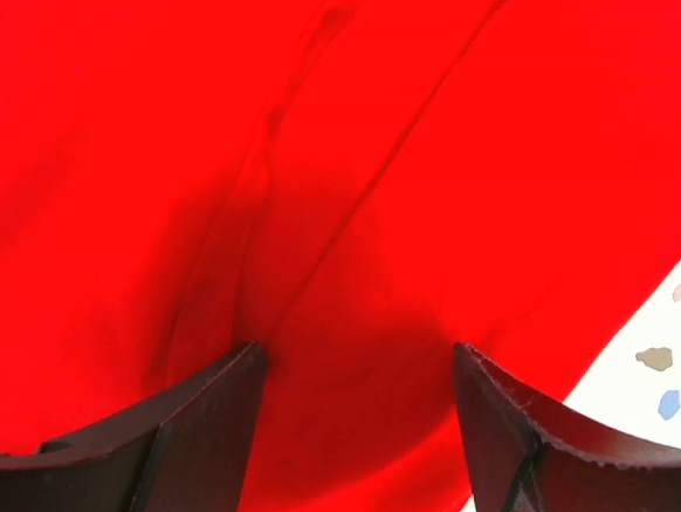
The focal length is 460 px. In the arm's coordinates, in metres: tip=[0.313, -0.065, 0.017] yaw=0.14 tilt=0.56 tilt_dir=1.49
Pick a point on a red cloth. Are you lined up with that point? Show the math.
Red cloth: pixel (355, 182)
Spot straight below the gripper: (356, 352)
Gap right in the picture ≈ 0.001 m
Gap up in the picture ≈ 0.054 m
Picture right, in the arm's axes = (cos(yaw), sin(yaw)) = (cos(0.14), sin(0.14)) = (0.990, 0.140)
Picture up, in the arm's axes = (-sin(yaw), cos(yaw)) = (-0.140, 0.990)
Move = gap right * picture right + gap up * picture up = 0.001 * (0.990, 0.140) + 0.054 * (-0.140, 0.990) = (-0.007, 0.054) m
New position = tip + move = (0.313, -0.065) + (-0.007, 0.054) = (0.306, -0.011) m
Length of the move = sqrt((-0.007)^2 + 0.054^2) = 0.054 m
Lined up (within 0.02 m)? 0.054 >= 0.02, so no
